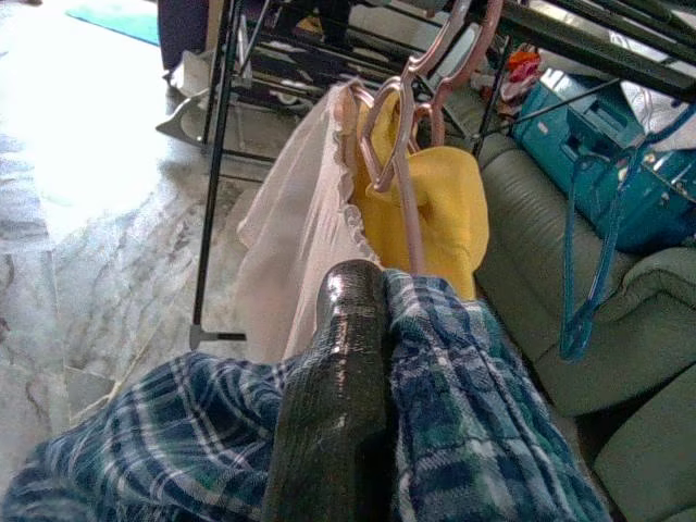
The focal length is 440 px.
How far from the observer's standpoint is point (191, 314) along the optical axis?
3.247 ft

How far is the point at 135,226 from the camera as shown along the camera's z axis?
43.78 inches

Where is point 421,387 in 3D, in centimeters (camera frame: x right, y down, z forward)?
(1.0, 1.8, 6.1)

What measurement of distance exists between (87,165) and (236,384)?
1336mm

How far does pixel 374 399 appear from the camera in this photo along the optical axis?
62 mm

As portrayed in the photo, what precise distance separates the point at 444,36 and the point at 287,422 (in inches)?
10.56

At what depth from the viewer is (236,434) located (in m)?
0.097

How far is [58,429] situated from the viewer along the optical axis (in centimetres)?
75.4

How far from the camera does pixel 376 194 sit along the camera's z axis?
297 millimetres

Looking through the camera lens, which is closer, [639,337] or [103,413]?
[103,413]

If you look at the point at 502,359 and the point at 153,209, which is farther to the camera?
the point at 153,209

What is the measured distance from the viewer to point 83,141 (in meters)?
1.264

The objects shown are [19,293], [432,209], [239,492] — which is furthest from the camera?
[19,293]

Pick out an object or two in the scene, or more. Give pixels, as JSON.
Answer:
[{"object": "blue bag", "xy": [606, 165]}]

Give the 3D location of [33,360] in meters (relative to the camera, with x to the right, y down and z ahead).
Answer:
(-0.593, 0.186, 0.812)

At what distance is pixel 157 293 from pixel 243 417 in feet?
3.251

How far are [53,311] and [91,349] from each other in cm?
11.9

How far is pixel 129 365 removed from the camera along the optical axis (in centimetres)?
86.5
